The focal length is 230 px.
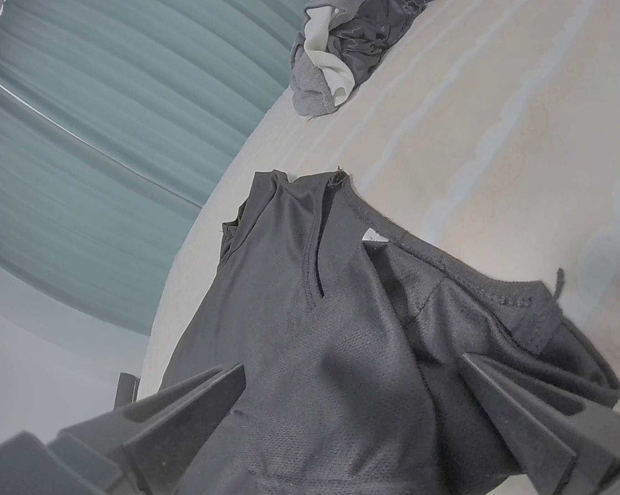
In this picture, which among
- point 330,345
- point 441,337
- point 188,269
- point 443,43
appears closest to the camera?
point 441,337

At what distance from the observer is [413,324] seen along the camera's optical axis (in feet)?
0.317

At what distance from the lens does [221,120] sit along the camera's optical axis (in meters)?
1.357

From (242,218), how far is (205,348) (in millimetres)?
188

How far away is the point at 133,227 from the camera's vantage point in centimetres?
153.8

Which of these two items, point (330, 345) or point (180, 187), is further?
point (180, 187)

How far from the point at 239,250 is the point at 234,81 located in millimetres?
1425

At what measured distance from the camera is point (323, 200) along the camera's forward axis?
194mm

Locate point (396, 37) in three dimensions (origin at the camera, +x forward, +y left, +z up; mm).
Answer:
(272, -122, 328)

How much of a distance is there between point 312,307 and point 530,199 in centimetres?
13.9

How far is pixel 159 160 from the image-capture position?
53.95 inches

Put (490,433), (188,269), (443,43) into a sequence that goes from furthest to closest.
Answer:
1. (188,269)
2. (443,43)
3. (490,433)

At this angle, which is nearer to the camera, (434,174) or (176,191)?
(434,174)

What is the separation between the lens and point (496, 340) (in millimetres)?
68

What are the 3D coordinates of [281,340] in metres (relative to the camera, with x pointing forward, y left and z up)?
(0.170, 0.022, -0.069)

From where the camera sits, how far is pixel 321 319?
0.131m

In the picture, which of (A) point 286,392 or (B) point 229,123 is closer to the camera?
(A) point 286,392

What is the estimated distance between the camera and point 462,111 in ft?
0.403

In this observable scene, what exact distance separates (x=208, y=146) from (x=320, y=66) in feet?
4.525

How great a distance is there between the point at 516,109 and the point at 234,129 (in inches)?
63.31

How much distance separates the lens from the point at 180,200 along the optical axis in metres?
1.554

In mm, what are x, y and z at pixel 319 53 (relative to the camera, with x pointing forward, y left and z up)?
(264, -4, 261)

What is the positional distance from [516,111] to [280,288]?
21.0 cm
